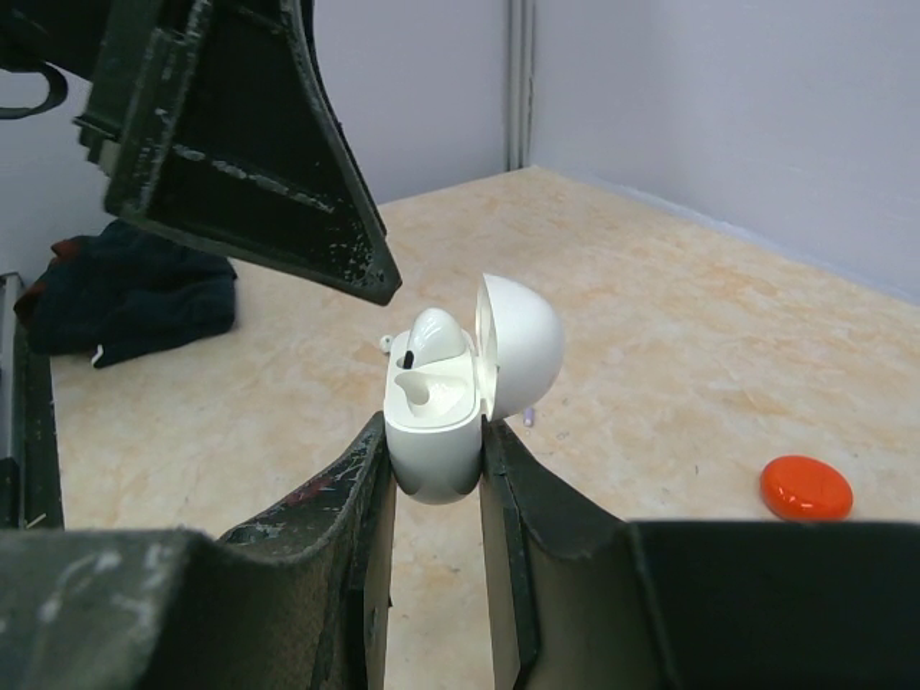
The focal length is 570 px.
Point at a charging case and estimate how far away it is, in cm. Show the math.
Location: (436, 403)
Edge pixels: (392, 467), (528, 289)
Apparent size = √((528 - 392)² + (467 - 289)²) = 224 px
Real size ≈ 4.8 cm
Depth = focal length × real size / apparent size = 570 × 4.8 / 224 = 12.2 cm
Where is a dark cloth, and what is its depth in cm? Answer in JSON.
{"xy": [130, 293], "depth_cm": 51.6}
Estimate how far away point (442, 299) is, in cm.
56.9
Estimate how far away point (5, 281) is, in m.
0.640
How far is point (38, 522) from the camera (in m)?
0.367
